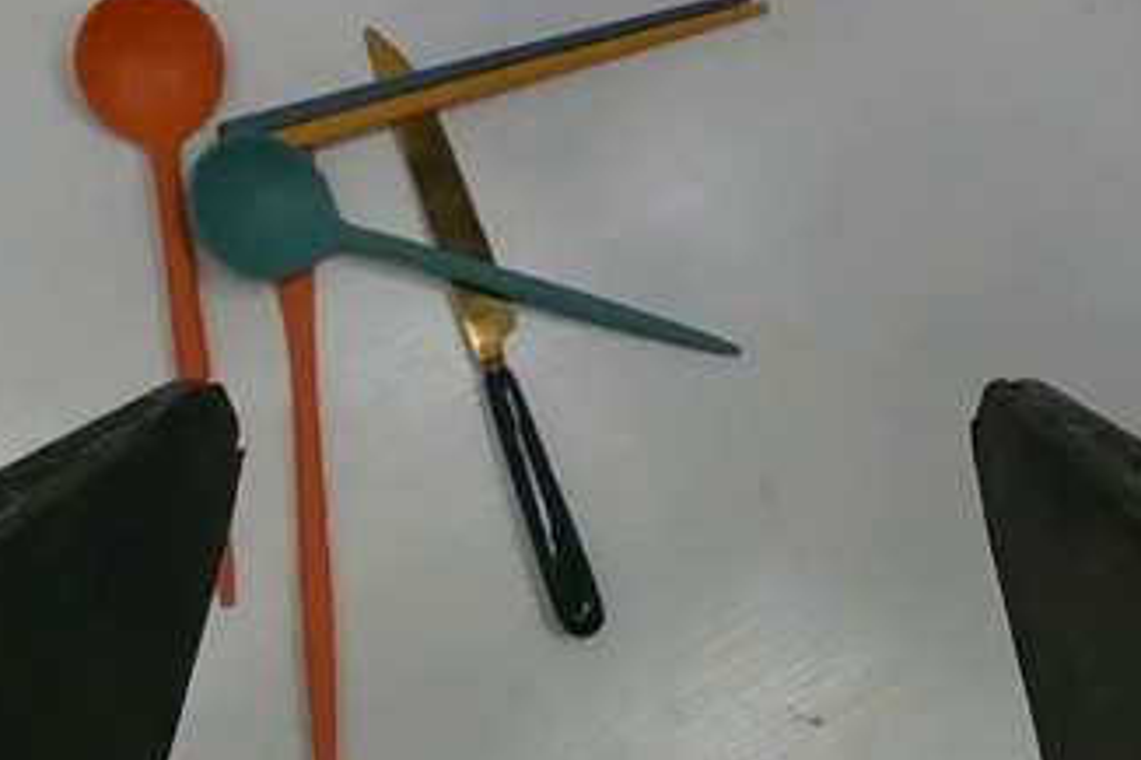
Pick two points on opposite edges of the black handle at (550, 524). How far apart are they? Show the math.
Actual span ≈ 8.3 cm
Edges: (497, 366), (587, 635)
Apparent span = √((587 - 497)² + (635 - 366)²) = 284 px
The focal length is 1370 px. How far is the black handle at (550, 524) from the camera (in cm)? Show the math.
Distance = focal length × actual span / apparent span = 1370 × 8.3 / 284 = 40.0 cm
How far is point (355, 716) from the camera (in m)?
0.378
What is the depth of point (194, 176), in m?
0.381
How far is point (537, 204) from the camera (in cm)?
43.4
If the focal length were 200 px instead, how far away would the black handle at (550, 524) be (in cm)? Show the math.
Distance = focal length × actual span / apparent span = 200 × 8.3 / 284 = 5.8 cm
